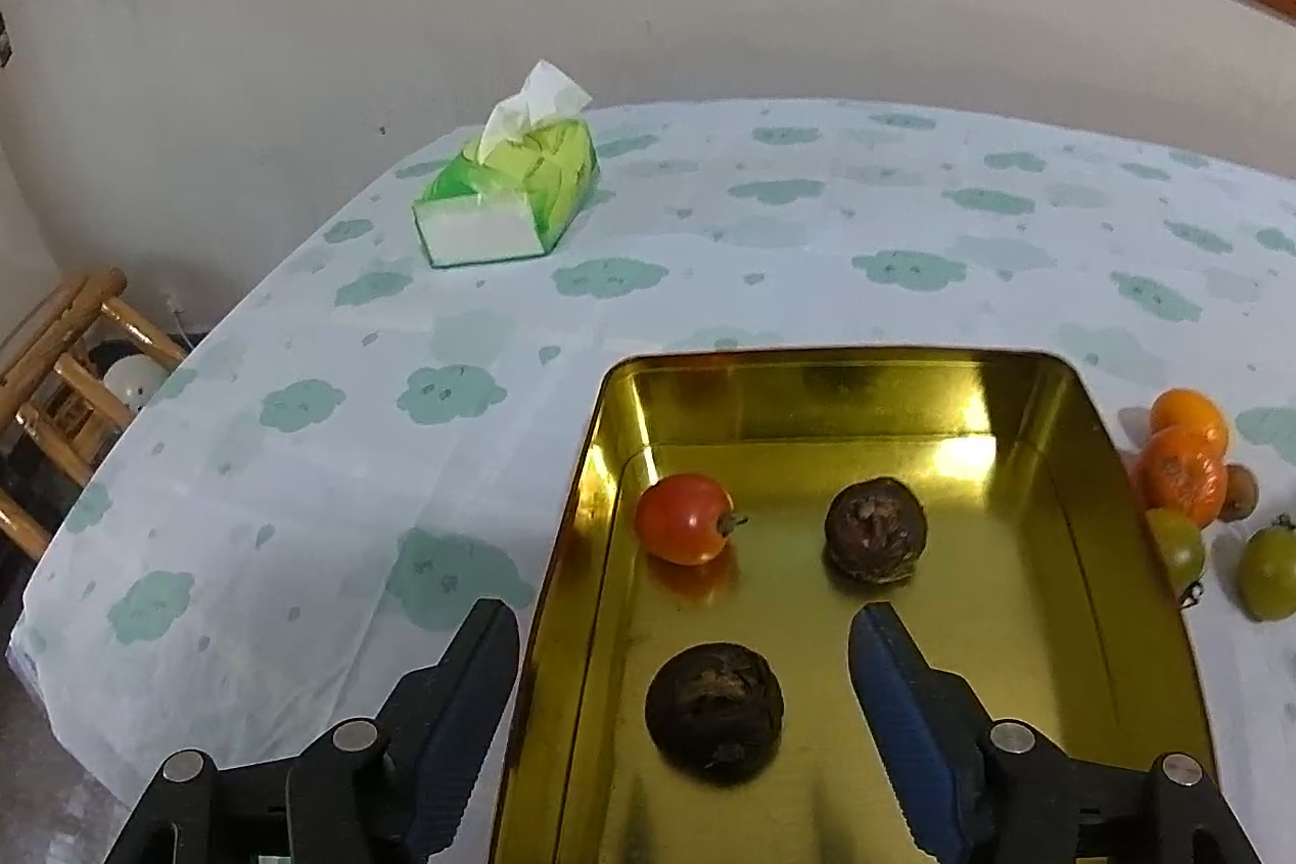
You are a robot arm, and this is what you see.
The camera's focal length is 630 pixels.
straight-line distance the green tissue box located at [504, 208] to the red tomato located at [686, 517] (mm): 267
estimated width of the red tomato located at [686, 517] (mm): 33
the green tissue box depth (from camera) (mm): 370
